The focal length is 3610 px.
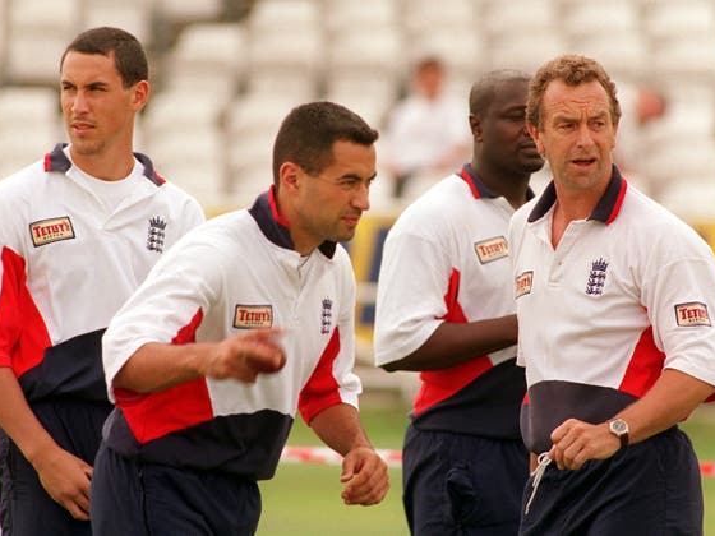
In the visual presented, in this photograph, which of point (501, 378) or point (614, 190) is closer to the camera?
point (614, 190)

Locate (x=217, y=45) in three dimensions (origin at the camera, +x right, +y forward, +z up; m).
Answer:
(-1.32, 34.06, 2.10)

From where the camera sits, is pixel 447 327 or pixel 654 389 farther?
pixel 447 327

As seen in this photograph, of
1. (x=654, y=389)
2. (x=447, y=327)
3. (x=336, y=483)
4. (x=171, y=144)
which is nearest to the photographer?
(x=654, y=389)

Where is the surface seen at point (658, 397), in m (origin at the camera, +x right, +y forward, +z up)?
(0.83, 9.94, -0.36)

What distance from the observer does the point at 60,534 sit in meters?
11.3

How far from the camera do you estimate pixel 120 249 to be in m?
11.5

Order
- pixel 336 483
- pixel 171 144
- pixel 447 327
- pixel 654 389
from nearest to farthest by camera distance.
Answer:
pixel 654 389, pixel 447 327, pixel 336 483, pixel 171 144

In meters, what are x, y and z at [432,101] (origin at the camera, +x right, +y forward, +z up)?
(0.62, 29.83, 1.37)

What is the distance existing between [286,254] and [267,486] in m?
12.0

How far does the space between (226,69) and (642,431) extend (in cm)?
2461

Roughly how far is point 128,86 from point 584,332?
2011mm

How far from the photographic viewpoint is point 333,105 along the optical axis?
10.4 meters

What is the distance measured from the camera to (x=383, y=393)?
27392 mm

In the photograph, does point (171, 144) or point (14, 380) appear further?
point (171, 144)

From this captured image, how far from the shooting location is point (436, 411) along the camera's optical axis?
12783 mm

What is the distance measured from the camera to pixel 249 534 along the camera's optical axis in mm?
10608

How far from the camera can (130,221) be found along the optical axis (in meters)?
11.6

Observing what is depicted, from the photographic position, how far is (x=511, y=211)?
12.7 m

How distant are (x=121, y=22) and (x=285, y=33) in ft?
5.24

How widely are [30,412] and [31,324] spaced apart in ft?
1.29

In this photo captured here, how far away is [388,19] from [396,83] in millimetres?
1513

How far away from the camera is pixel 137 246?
454 inches
